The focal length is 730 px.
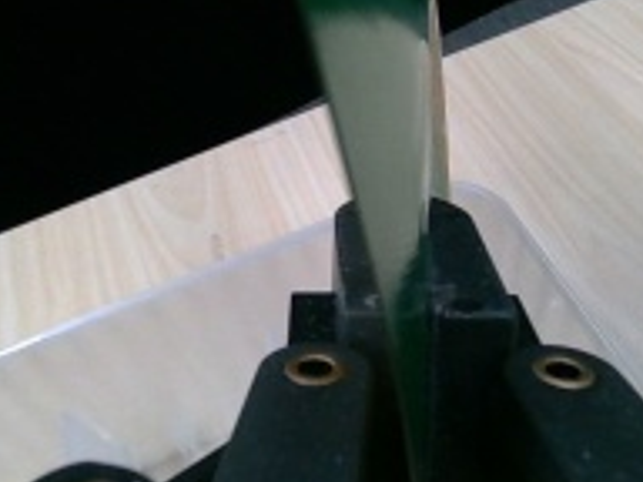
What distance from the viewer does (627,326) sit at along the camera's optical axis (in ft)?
1.016

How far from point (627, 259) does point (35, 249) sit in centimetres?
30.6

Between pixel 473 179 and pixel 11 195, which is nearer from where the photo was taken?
pixel 473 179

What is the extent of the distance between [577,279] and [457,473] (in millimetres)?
268

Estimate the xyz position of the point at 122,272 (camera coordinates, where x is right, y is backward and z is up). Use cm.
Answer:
(-10.4, -38.2, -1.6)

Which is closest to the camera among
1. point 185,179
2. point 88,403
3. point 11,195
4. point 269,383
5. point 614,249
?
point 269,383

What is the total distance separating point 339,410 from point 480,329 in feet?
0.059

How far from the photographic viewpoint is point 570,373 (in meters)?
0.072

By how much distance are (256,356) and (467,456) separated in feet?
0.701

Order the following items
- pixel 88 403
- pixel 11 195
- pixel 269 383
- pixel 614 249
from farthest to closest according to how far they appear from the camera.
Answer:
pixel 11 195
pixel 614 249
pixel 88 403
pixel 269 383

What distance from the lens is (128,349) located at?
263 mm

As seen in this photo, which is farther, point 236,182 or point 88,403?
point 236,182

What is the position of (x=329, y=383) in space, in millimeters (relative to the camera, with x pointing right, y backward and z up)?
(1, -71, -14)

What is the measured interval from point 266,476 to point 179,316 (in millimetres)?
207

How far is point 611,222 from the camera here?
0.343 meters

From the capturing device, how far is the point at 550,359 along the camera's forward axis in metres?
0.073

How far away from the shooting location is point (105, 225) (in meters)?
0.404

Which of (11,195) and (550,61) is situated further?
(11,195)

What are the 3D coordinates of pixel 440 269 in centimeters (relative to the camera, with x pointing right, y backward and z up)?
(1.4, -8.5, -0.3)

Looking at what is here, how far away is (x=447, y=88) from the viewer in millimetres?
418

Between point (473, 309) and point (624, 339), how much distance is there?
257mm

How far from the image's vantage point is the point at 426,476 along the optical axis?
0.264 ft

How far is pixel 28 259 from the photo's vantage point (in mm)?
400
